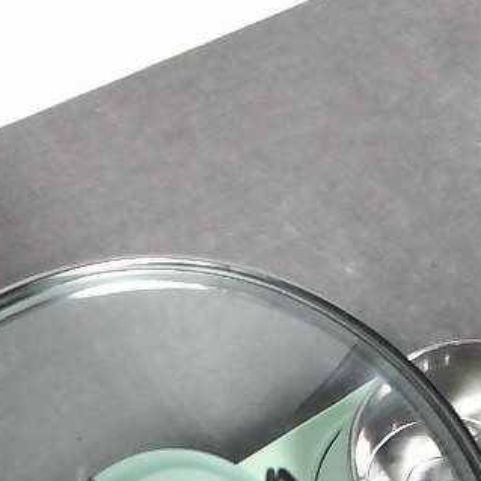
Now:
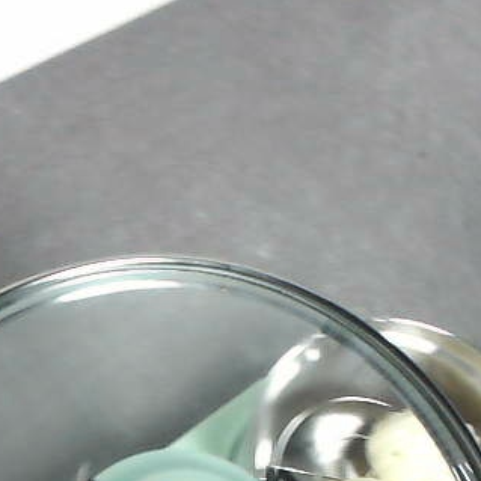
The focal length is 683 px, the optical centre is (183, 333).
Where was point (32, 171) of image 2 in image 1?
[127, 175]
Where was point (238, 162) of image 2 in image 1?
[328, 179]
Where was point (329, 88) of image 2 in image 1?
[420, 112]
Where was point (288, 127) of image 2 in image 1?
[379, 148]
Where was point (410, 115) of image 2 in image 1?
out of view
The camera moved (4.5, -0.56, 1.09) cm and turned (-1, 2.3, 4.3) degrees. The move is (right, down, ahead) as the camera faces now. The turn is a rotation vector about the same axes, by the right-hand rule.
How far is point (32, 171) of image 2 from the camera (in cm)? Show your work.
Match in image 1: (127, 175)
Lens distortion: small
With the camera's turn undone = (127, 175) rotated by (1, -2.3, -4.3) degrees = (87, 167)
Parallax in x = 87 - 32 = 55 px
Pixels from centre = 87 - 183 = -96 px
Depth = (focal length · move right - pixels from centre · move ahead) / parallax = (683 · 4.5 - (-96) · 1.09) / 55 = (3073.5 - (-104.64)) / 55 = 3178.14 / 55 = 57.8 cm
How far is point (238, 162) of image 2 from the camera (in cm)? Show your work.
Match in image 1: (328, 179)
Lens distortion: small
With the camera's turn undone = (328, 179) rotated by (1, -2.3, -4.3) degrees = (288, 158)
Parallax in x = 288 - 238 = 50 px
Pixels from centre = 288 - 183 = 105 px
Depth = (focal length · move right - pixels from centre · move ahead) / parallax = (683 · 4.5 - 105 · 1.09) / 50 = (3073.5 - 114.45) / 50 = 2959.05 / 50 = 59.2 cm
